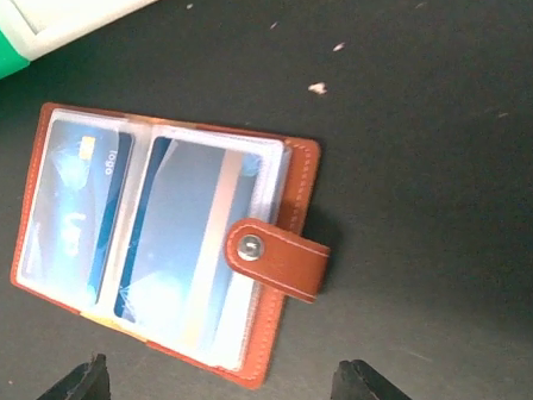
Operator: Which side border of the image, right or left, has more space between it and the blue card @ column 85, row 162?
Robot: right
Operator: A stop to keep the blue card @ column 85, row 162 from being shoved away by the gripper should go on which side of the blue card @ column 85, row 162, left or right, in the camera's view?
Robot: left
